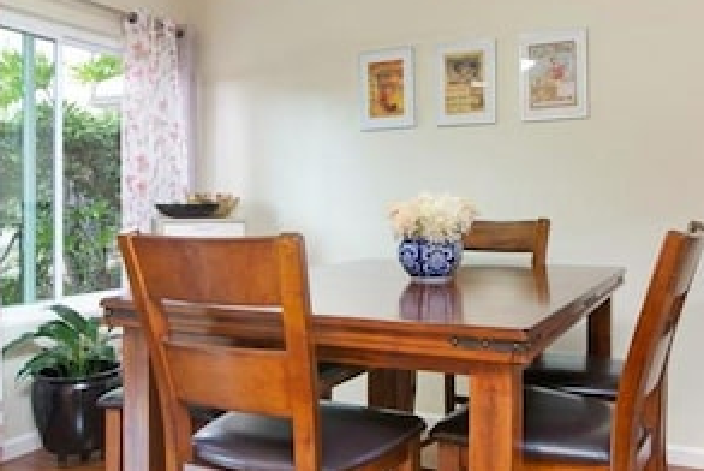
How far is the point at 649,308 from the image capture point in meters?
1.44

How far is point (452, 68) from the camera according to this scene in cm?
356

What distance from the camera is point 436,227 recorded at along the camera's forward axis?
2.07m

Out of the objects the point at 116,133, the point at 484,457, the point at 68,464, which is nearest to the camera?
the point at 484,457

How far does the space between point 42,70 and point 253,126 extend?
1.10 metres

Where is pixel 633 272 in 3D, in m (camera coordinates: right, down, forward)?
(1.24, 0.16, 3.21)

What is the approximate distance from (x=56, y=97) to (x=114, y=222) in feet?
2.27

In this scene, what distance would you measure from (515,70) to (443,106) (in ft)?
1.28

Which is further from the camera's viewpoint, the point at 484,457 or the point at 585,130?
the point at 585,130

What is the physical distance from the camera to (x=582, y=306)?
1764 millimetres

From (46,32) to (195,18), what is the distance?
0.96m

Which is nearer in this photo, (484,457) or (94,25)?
(484,457)

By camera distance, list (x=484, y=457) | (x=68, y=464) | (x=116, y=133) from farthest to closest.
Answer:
1. (x=116, y=133)
2. (x=68, y=464)
3. (x=484, y=457)

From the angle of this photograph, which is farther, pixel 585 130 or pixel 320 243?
pixel 320 243

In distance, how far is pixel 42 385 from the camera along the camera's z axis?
10.6ft

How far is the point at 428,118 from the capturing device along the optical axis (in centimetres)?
364

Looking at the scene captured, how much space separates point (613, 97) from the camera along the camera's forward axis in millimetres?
3202

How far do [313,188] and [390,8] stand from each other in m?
1.02

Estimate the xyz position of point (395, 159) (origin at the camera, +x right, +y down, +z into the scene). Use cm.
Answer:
(22, -39, 374)

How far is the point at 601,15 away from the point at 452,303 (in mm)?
2090

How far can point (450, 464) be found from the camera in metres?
1.67

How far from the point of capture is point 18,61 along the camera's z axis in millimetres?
3507

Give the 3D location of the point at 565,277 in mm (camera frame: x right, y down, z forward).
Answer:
(661, 127, 2263)
